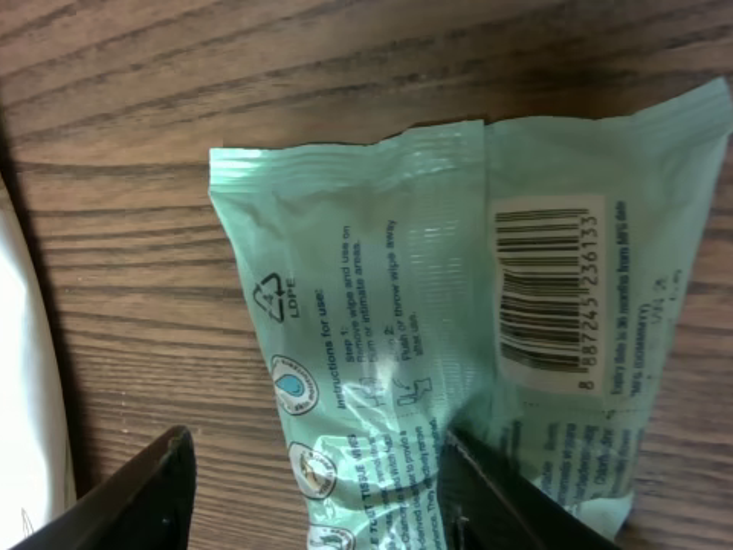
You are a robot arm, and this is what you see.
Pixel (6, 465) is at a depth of 121 mm.
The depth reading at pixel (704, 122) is 83 mm.
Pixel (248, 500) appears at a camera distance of 143 mm.
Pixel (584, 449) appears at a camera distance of 94 mm.
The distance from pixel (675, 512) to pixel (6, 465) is 161 mm.
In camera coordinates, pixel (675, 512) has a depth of 112 mm.
